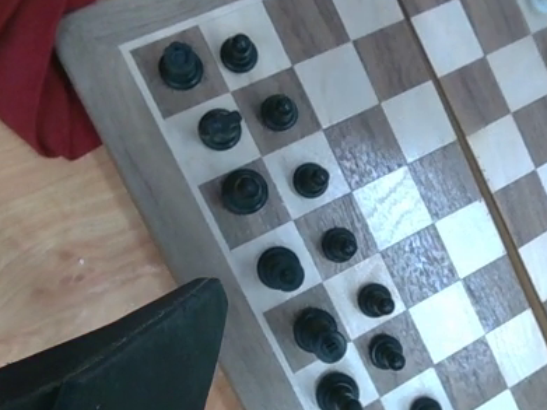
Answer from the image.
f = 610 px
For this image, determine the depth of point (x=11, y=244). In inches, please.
The camera is 11.2 inches from point (x=11, y=244).

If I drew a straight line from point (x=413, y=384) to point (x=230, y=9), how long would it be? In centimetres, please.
That's roughly 18.8 centimetres.

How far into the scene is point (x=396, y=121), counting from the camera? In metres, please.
It's about 0.277 metres away.

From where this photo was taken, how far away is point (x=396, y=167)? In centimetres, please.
Approximately 27.7 centimetres.

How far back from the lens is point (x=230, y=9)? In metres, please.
Estimated at 0.270 metres.

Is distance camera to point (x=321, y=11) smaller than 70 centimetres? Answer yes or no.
yes

